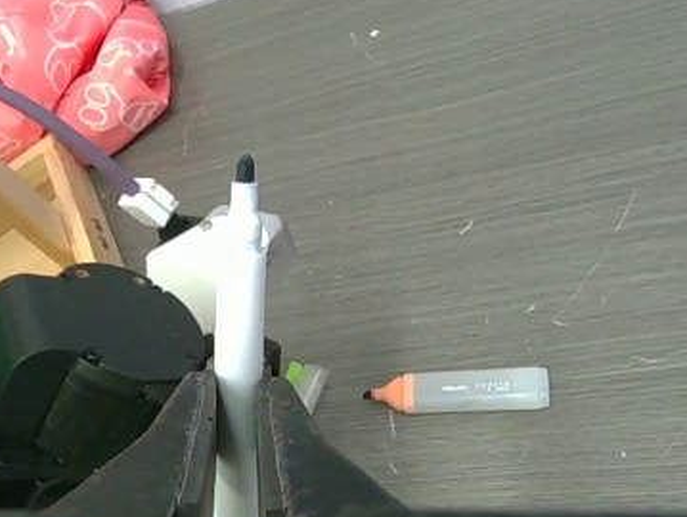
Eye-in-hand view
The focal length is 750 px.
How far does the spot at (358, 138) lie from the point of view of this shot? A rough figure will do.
57 centimeters.
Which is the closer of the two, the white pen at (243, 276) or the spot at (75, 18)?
The white pen at (243, 276).
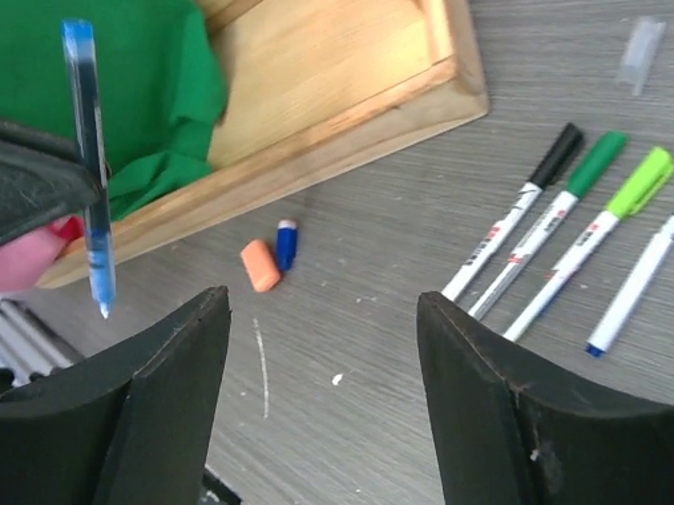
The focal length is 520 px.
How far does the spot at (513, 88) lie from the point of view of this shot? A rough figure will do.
34 centimeters.
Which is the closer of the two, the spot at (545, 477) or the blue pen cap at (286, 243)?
The spot at (545, 477).
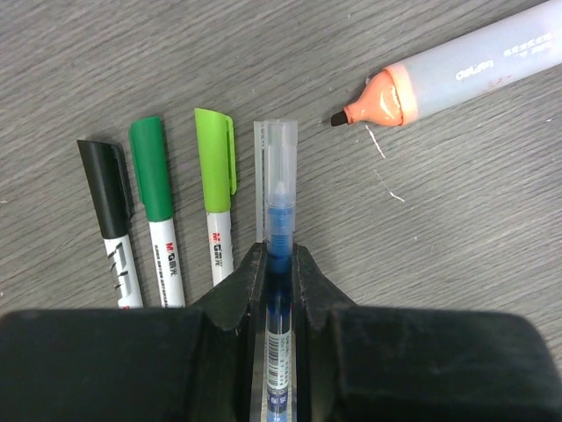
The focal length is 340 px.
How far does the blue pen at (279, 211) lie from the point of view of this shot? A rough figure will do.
12 centimeters.
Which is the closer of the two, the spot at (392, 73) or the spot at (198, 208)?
The spot at (392, 73).
